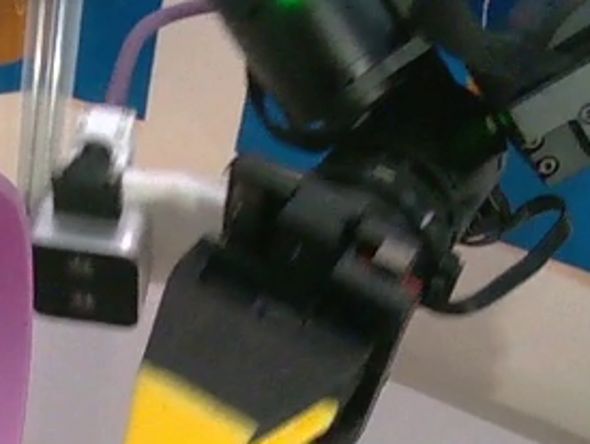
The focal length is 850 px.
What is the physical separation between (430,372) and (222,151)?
30.0cm

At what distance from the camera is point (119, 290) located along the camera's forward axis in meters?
0.283

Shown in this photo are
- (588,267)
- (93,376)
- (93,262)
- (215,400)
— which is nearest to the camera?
(215,400)

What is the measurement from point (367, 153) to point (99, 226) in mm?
95

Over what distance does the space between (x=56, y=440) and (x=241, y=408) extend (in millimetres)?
391

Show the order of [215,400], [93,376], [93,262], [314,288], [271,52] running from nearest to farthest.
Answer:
[215,400]
[314,288]
[93,262]
[271,52]
[93,376]

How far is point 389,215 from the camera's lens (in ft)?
0.897

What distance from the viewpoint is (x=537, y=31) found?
0.303m

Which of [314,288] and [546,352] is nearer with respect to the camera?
[314,288]

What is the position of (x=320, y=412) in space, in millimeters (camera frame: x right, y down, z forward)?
(7, 51, 226)

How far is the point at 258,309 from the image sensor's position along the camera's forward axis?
23.6 centimetres

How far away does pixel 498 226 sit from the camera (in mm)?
334

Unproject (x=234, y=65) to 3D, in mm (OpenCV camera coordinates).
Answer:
(-61, -150, 844)

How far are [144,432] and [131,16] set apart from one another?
29.12 inches

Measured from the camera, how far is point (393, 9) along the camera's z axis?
0.979ft

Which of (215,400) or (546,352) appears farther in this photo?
(546,352)

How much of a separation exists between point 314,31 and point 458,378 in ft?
1.894

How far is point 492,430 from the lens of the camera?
2.325 feet

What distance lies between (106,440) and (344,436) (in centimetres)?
35.1

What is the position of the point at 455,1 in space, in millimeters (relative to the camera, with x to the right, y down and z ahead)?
(50, -70, 292)

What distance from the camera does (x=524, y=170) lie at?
747 mm

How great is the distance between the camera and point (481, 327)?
0.791 meters

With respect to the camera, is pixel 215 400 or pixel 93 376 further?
pixel 93 376
